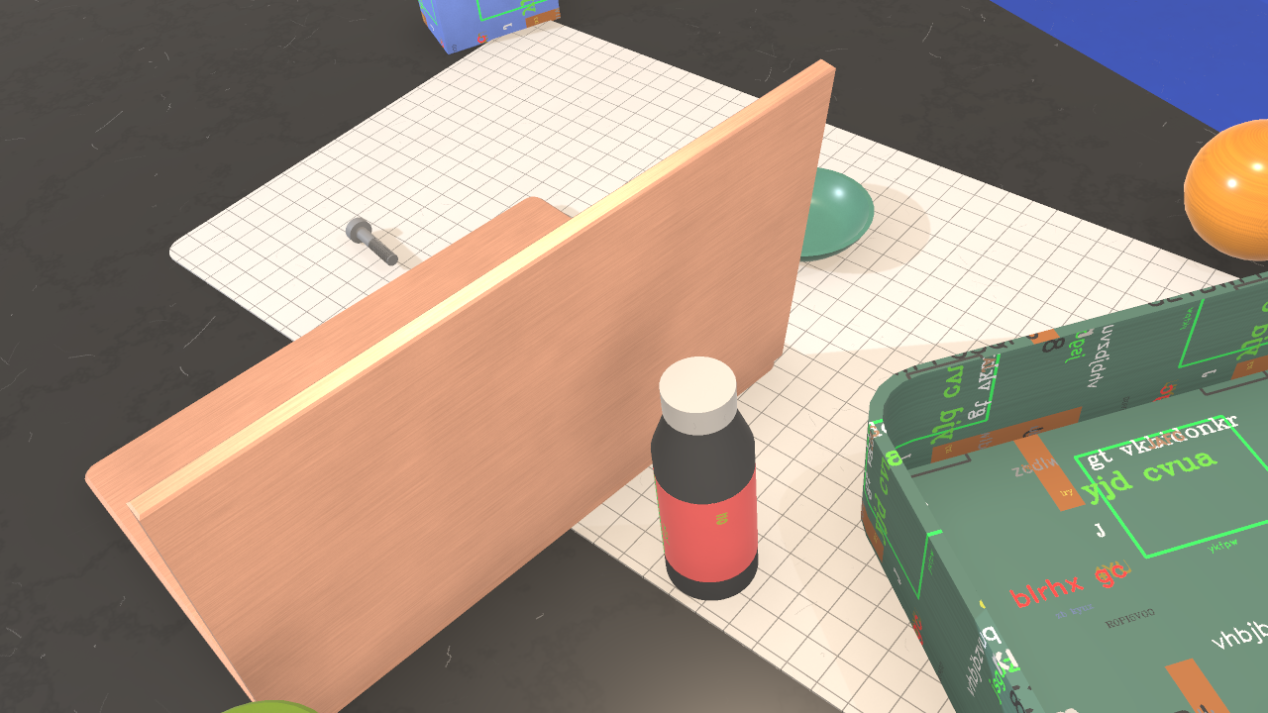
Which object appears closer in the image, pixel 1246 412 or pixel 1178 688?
pixel 1178 688

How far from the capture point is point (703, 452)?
45.3cm

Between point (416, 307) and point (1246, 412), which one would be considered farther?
point (416, 307)

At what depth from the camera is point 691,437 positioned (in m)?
0.45

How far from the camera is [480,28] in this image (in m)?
0.87

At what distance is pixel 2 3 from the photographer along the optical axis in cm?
100.7

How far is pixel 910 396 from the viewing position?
51.7 cm

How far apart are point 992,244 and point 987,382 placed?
16.8 centimetres

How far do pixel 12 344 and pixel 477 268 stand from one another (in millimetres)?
283

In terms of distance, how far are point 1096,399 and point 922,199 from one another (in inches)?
7.53

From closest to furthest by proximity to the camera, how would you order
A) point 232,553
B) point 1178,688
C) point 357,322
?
point 232,553 → point 1178,688 → point 357,322

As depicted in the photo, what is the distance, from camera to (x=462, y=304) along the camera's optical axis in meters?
0.38

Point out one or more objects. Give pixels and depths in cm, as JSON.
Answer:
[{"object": "laptop", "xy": [465, 410], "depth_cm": 42.1}, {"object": "bottle", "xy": [705, 481], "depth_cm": 45.9}]

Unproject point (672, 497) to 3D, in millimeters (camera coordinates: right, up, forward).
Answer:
(16, -58, 473)

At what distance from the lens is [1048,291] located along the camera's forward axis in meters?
0.64

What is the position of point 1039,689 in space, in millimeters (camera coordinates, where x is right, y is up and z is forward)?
(166, -136, 473)

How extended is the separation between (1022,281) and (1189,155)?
0.16m

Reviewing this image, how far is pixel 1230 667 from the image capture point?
471 mm
